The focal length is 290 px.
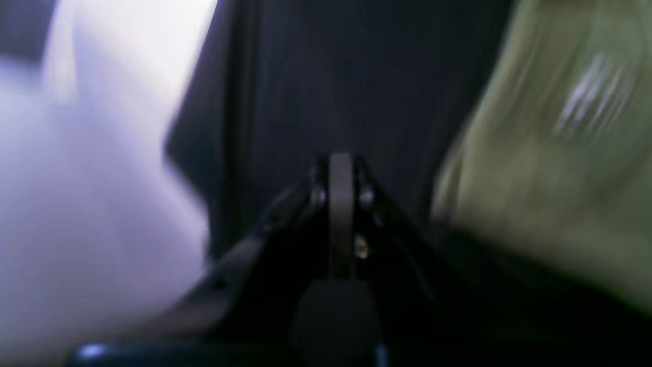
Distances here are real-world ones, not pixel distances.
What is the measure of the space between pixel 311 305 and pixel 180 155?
1.223 feet

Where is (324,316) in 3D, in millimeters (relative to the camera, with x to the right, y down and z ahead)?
(-1, 148, 323)

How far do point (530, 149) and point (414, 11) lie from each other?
0.155 m

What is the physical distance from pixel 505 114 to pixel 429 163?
0.067 metres

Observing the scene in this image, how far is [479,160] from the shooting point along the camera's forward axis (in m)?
0.227

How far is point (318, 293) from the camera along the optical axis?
0.331 meters

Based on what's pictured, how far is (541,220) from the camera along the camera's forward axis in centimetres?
20.1

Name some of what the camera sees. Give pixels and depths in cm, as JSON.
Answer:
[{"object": "T-shirt", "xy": [569, 153], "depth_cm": 19.3}]

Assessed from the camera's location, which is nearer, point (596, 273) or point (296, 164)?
point (596, 273)

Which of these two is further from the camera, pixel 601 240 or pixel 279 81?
pixel 279 81

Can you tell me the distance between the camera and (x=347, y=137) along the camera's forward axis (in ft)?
0.997

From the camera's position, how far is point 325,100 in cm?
32.2

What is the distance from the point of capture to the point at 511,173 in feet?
0.702

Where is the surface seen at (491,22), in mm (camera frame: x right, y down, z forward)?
(128, -124, 220)

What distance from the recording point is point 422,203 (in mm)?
255

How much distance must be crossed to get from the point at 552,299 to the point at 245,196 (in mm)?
358

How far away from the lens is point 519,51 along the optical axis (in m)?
0.210

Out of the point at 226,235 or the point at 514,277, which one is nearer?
the point at 514,277
